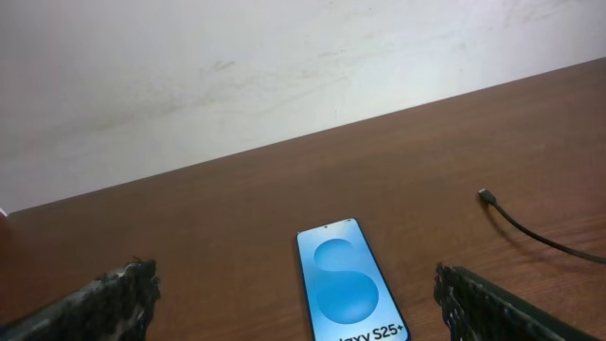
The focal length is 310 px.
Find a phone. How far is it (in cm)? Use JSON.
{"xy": [354, 313], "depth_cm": 26.8}
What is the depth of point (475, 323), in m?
0.081
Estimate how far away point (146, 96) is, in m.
0.557
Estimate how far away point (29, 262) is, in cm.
45.2
